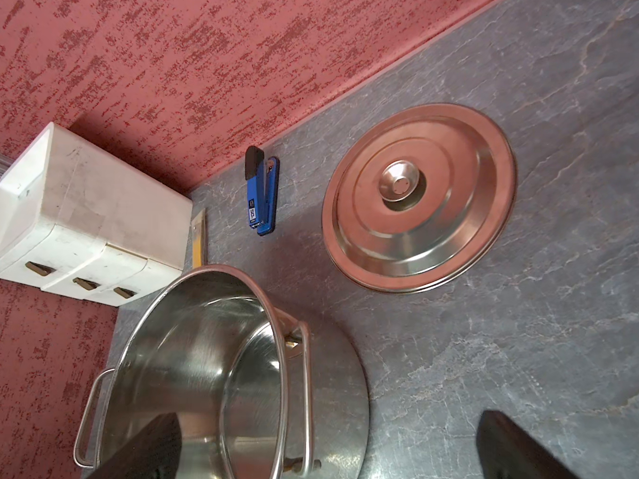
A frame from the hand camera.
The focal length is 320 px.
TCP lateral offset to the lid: Right 0.122 m
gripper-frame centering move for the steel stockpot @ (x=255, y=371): Left 0.104 m; down 0.271 m
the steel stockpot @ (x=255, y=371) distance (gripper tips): 0.404 m
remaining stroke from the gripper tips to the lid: 0.336 m
